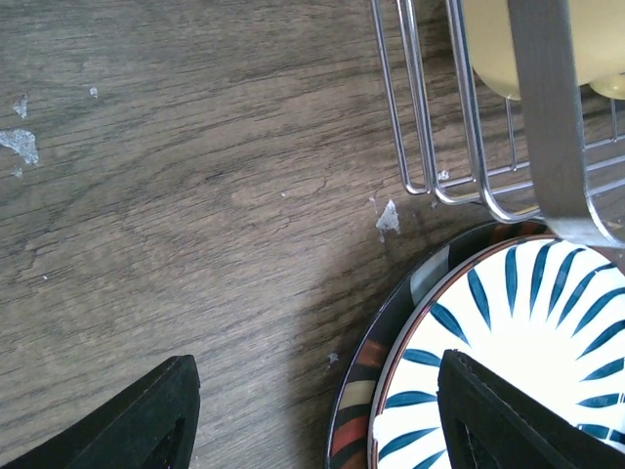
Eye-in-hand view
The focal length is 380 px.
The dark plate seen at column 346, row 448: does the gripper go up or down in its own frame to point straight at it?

down

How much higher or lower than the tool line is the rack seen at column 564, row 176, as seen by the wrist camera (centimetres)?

up 4.6cm

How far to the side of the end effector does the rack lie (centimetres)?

right 6.0cm

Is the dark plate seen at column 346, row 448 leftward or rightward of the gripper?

right

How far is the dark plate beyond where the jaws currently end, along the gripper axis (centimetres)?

4.8cm

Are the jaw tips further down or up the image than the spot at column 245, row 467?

up

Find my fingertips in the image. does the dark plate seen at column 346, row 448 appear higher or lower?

lower

